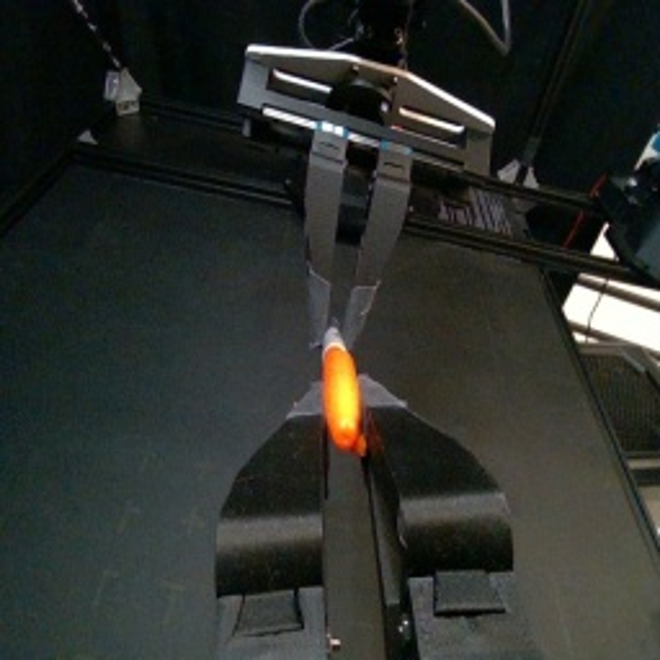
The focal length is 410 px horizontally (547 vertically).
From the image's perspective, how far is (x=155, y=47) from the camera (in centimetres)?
69.8

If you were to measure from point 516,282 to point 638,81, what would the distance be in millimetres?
402

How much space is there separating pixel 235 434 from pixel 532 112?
705mm

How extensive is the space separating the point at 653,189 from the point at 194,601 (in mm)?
834

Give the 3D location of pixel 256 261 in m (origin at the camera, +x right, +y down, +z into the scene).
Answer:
(-0.096, -0.072, 0.531)

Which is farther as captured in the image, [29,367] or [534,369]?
[534,369]

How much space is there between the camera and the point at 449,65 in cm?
71.2

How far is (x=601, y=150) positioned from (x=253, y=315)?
745 mm

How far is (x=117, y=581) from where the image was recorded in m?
0.298

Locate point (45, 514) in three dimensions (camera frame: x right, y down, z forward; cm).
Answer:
(-22.5, 10.6, 31.5)

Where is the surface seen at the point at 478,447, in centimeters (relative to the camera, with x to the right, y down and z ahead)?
(15.7, 8.9, 42.4)

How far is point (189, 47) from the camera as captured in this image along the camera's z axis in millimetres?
700

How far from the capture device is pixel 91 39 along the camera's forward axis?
61.4 cm

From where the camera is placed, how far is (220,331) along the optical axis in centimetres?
45.3

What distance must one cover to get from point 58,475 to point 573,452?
0.510 m

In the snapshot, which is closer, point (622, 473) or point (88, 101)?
point (622, 473)

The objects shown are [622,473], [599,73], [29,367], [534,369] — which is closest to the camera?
[29,367]

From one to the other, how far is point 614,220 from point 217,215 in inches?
28.21

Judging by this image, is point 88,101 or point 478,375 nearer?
point 478,375

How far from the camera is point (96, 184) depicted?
22.32 inches

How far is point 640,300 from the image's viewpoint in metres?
1.398

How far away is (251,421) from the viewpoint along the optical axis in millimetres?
395

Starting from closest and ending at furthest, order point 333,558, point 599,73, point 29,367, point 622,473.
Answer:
point 333,558
point 29,367
point 622,473
point 599,73
